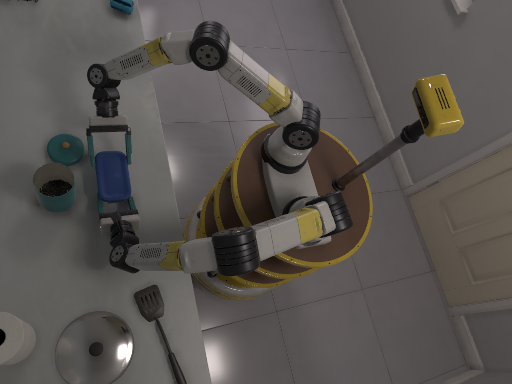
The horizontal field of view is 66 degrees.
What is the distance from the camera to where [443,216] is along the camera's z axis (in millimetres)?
2609

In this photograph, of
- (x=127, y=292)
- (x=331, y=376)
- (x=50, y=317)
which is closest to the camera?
(x=50, y=317)

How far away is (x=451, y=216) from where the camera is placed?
2.56m

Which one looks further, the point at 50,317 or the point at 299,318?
the point at 299,318

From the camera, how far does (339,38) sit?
3247mm

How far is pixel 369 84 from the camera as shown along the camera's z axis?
308.3 centimetres

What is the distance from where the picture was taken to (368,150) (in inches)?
114.36

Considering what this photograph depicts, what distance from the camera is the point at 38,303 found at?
1108 mm

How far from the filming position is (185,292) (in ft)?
4.15

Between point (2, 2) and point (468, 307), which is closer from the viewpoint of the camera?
point (2, 2)

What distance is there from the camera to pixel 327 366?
2.19 metres

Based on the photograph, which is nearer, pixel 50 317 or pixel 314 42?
pixel 50 317

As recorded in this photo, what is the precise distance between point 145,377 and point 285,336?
1.16 metres

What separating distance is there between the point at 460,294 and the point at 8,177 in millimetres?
2568

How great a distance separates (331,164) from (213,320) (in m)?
1.06

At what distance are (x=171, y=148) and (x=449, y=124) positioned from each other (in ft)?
5.46

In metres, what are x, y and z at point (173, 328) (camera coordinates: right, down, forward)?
(-0.253, 0.418, 1.213)

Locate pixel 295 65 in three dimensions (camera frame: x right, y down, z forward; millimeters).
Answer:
(294, -942, 2951)

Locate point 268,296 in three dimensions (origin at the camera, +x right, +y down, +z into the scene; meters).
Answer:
(0.070, 0.583, 2.211)

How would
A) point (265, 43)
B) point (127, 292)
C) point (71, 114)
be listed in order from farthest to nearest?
point (265, 43), point (71, 114), point (127, 292)

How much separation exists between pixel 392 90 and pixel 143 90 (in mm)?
2036

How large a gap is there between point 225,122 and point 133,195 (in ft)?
4.31

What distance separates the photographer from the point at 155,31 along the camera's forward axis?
2594 mm
